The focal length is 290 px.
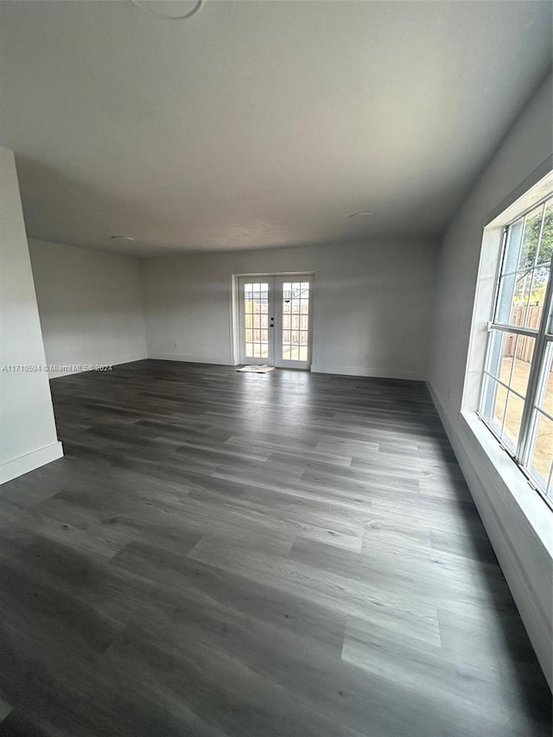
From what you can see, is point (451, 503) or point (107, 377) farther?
point (107, 377)

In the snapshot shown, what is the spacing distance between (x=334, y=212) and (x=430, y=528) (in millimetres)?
3297

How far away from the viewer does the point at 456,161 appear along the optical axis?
221cm

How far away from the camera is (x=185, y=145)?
200 cm

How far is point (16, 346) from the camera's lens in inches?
85.0

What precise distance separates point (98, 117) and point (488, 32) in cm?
200

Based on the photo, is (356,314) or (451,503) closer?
(451,503)

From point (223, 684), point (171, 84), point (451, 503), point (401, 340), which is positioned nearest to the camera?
point (223, 684)

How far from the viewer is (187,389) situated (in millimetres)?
4664

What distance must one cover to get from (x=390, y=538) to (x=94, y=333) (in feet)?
21.0

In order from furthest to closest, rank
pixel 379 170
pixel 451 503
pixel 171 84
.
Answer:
pixel 379 170 > pixel 451 503 > pixel 171 84

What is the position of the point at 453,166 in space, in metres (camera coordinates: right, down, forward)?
(1.40, -1.60, 2.30)

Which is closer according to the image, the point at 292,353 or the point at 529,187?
the point at 529,187

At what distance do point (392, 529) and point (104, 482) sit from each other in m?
2.05

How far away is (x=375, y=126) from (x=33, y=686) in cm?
311

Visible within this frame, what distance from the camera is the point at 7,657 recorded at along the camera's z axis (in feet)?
3.60

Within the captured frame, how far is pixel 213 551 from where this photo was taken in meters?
1.59

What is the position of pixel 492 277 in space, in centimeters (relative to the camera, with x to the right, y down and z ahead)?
(173, -73, 233)

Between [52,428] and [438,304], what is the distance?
200 inches

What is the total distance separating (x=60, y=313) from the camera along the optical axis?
17.5 ft

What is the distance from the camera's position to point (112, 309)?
634 centimetres

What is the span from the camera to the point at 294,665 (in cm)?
107

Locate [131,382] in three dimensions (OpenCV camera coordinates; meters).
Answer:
(-2.52, 0.24, 5.05)
